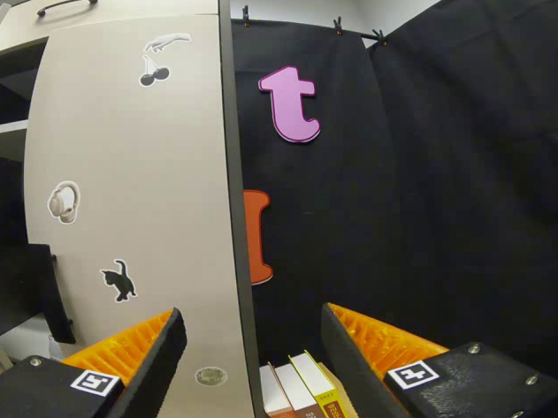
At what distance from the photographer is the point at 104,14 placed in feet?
0.83

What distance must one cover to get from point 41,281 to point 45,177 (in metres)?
0.14

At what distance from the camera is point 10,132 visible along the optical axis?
0.866 feet

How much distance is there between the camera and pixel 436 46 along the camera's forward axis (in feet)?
2.20

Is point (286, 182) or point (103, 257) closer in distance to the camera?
point (103, 257)

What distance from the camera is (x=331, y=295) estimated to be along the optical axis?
2.713 feet

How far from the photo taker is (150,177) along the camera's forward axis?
0.907ft

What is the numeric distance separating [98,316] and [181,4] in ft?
1.59

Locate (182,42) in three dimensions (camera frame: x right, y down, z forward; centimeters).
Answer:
(-11.7, -23.7, 28.2)

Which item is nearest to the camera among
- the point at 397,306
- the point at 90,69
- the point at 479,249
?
the point at 90,69

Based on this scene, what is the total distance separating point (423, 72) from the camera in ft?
2.48

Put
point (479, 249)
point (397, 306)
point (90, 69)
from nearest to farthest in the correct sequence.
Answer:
point (90, 69), point (479, 249), point (397, 306)

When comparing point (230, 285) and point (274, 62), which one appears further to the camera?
point (274, 62)

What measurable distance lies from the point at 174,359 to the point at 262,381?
1.333ft

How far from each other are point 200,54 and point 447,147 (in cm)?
74.9

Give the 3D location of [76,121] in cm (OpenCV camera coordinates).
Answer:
(-23.1, -10.9, 24.7)

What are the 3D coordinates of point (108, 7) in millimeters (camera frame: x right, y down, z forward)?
(-245, -335, 254)

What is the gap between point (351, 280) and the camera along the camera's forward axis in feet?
2.76

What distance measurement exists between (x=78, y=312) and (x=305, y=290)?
25.65 inches

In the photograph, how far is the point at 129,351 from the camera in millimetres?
98

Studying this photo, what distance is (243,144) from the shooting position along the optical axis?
76.5cm

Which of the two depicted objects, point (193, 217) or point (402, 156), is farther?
point (402, 156)

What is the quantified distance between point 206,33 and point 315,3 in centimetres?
175.5
